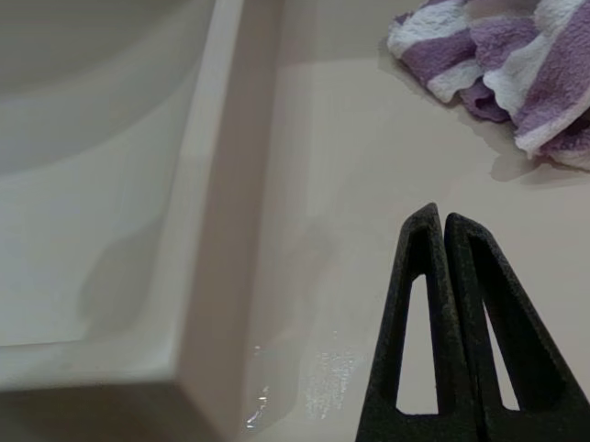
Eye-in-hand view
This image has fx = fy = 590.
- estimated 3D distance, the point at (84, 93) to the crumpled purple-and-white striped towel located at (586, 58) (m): 0.330
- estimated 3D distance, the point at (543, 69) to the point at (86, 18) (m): 0.309
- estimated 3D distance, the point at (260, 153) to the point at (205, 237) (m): 0.080
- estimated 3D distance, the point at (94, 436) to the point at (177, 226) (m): 0.080
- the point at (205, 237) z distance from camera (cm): 23.5
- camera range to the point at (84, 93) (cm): 43.5
